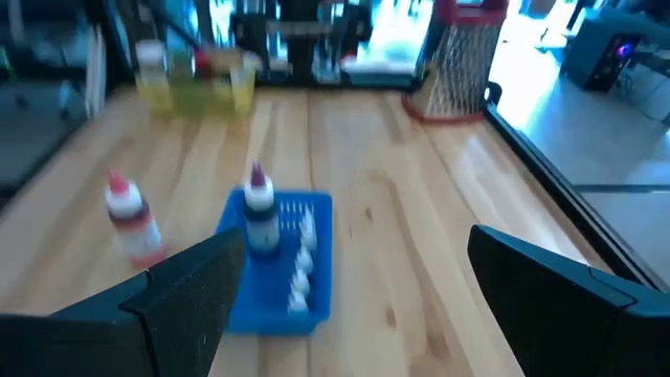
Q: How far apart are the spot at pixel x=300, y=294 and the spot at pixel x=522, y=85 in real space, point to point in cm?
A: 333.4
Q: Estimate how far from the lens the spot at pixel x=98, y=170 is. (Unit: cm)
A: 48.1
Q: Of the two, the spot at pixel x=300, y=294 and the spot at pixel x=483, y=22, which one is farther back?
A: spot at pixel x=483, y=22
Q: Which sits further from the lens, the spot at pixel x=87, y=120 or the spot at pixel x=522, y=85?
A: spot at pixel x=522, y=85
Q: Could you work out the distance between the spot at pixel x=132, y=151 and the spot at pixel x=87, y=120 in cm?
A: 13.9
